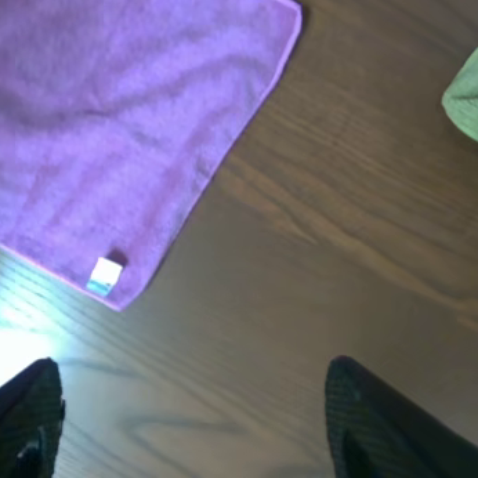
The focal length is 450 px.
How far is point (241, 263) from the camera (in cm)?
39.7
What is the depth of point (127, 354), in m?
0.404
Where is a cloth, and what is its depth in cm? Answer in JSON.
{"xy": [71, 96], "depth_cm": 38.4}
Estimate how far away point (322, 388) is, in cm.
40.6
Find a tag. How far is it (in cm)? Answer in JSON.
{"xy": [107, 270], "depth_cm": 39.1}
